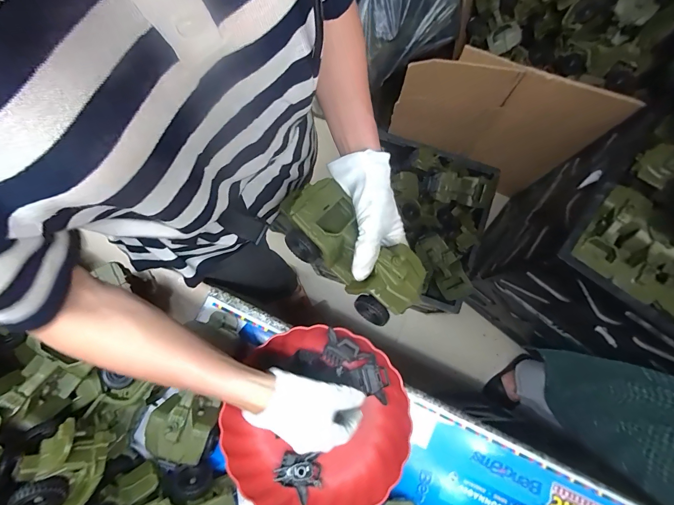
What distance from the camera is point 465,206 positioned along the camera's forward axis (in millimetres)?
930

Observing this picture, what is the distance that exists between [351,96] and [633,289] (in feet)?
1.878

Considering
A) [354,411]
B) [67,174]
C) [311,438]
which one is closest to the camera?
[67,174]

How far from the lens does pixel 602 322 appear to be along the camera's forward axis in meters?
0.666

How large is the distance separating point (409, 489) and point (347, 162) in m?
0.448

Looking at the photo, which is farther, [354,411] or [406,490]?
[406,490]

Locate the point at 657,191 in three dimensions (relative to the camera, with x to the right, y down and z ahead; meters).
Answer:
(0.548, -0.105, 0.572)

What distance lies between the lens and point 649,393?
58.1 centimetres

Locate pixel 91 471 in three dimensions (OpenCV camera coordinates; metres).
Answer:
(-0.253, 0.226, 0.348)

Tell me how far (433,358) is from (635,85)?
0.949m

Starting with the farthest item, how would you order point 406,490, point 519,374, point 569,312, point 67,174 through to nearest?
point 519,374, point 569,312, point 406,490, point 67,174

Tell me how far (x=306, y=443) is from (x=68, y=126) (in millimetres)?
356

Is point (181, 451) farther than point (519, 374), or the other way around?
point (519, 374)

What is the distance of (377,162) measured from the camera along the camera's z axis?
0.372 m

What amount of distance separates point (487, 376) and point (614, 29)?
1016 millimetres

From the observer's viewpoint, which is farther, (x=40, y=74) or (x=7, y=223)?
(x=7, y=223)

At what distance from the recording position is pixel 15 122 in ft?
0.506

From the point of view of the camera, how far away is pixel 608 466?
71.2 cm

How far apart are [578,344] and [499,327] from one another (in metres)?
0.353

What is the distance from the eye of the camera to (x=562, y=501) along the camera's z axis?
45.8 cm

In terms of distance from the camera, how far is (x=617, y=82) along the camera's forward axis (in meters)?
0.722

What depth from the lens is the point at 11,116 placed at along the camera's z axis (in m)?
0.152

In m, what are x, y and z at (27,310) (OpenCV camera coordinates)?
(-0.237, 0.044, 0.261)
